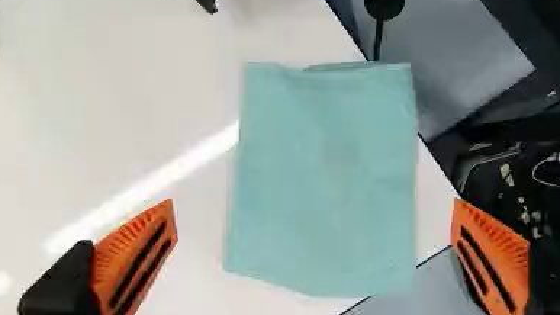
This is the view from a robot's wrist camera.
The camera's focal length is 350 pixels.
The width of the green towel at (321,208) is 19.4 cm.
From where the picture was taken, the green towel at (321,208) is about 36.5 cm away.
